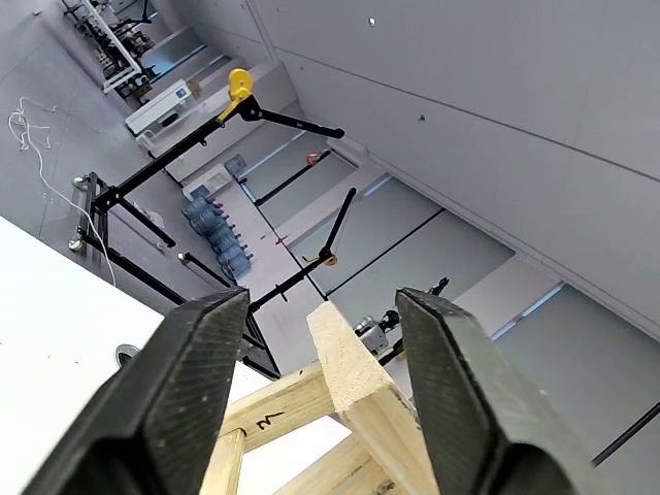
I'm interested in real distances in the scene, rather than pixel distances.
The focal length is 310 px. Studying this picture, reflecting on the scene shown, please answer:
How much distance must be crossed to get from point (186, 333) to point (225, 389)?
0.03 m

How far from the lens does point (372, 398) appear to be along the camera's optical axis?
0.12m

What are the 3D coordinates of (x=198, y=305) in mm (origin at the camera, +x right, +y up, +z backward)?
(-33, -9, -78)

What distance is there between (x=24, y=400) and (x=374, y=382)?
0.946 ft

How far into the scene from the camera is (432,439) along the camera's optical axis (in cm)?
7.3

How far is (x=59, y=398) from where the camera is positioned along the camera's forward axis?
0.27 m

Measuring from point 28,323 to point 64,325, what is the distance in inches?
1.48

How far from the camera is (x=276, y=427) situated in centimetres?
21.4

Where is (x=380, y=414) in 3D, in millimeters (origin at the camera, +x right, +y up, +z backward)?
(20, -56, -123)

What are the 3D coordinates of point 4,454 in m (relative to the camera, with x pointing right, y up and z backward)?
(-0.220, -0.124, -0.203)

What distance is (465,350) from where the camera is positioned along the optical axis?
0.06 meters

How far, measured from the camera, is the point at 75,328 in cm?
34.0

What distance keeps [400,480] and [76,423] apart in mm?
121

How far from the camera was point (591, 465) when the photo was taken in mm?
45

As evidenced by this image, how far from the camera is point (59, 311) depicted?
333mm

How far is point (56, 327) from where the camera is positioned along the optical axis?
317 millimetres

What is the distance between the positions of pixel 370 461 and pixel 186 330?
0.499ft
